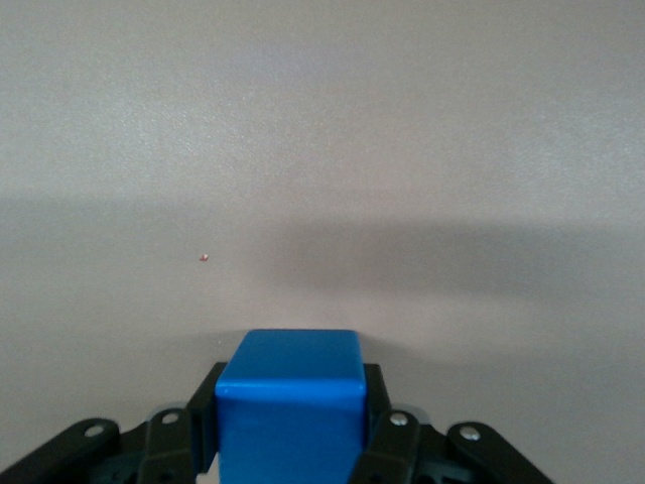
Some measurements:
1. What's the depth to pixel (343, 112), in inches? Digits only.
6.5
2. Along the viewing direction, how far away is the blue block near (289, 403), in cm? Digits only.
13.1
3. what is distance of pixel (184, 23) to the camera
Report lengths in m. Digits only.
0.162
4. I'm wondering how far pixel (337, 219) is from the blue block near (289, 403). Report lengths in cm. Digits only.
7.8
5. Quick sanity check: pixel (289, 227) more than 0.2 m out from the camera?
No
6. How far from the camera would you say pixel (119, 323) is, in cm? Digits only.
18.2
